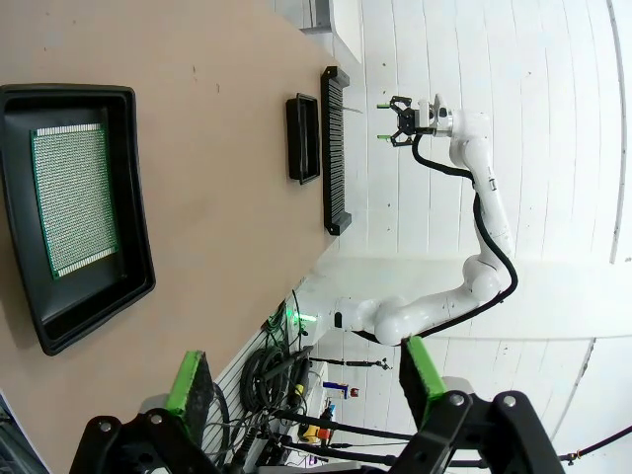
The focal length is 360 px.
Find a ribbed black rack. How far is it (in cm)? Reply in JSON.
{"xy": [334, 79], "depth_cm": 92.5}
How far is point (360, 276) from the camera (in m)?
2.269
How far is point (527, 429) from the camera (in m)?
0.078
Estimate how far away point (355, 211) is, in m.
2.237
